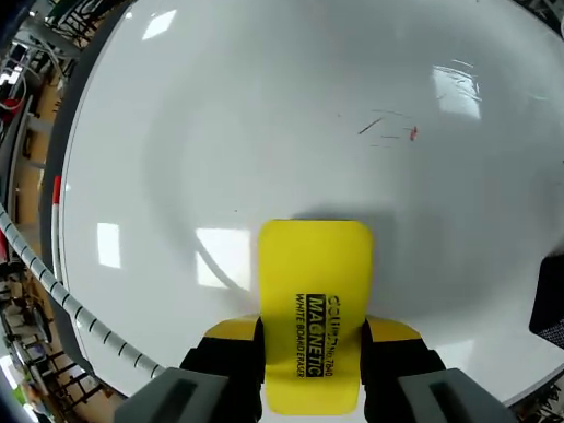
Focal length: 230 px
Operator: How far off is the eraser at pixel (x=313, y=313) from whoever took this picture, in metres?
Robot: 0.088 m
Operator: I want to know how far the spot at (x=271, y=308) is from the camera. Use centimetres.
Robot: 9.2 cm
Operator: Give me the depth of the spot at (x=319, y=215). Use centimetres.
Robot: 13.3 cm
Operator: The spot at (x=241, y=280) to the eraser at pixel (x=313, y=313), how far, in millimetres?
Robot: 65 mm
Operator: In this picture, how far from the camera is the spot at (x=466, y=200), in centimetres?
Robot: 11.6 cm
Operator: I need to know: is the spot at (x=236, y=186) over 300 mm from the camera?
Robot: No
